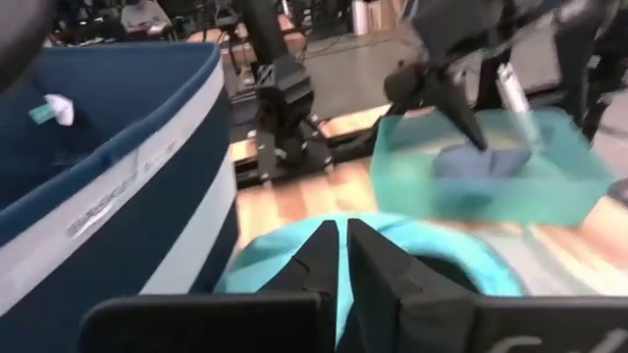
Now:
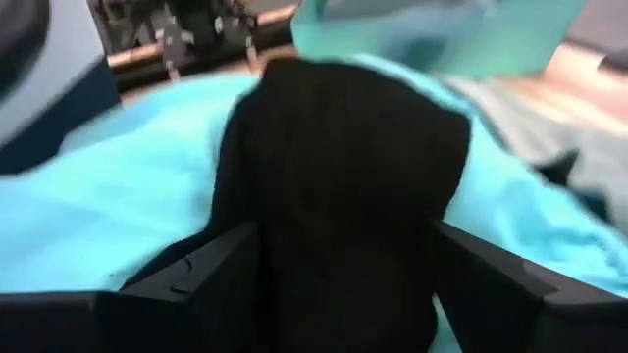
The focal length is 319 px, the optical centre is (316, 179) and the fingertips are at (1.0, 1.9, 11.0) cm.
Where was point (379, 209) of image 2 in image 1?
out of view
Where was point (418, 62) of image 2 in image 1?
[469, 207]
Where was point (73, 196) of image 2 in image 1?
out of view
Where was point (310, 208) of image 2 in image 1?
out of view
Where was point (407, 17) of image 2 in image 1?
[460, 181]
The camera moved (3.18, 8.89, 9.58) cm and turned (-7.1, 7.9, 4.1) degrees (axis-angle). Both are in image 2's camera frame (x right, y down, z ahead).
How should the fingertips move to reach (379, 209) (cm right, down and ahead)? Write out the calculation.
Match in image 1: out of view, so can't triangulate
Depth ~ 11.0 cm
Right of the camera = (x - centre x) * depth / focal length = (379 - 316) * 11.0 / 319 = 2.2 cm
Down from the camera = (y - centre y) * depth / focal length = (209 - 179) * 11.0 / 319 = 1.0 cm
From the fingertips = (right, down, depth) - fingertips = (2.2, 1.0, 11.0) - (1.0, 1.9, 11.0) = (1.2, -0.9, 0.0) cm
Between the fingers? yes
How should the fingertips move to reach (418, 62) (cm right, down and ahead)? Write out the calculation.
Match in image 1: (469, 207)
Lens distortion: small
Corrected for the turn = (469, 207) rotated by (7.1, -7.9, -4.1) degrees = (418, 158)
Disparity in y = 158 - 62 = 96 px
Pixels from centre = 158 - 179 = -21 px
Depth = (focal length * move down - pixels from centre * move ahead) / disparity = (319 * 8.89 - (-21) * 9.58) / 96 = (2835.91 - (-201.18)) / 96 = 3037.09 / 96 = 31.6 cm
Right of the camera ~ 10.3 cm
Down from the camera ~ -11.8 cm
From the fingertips = (right, down, depth) - fingertips = (10.3, -11.8, 31.6) - (1.0, 1.9, 11.0) = (9.3, -13.7, 20.6) cm
Between the fingers? no
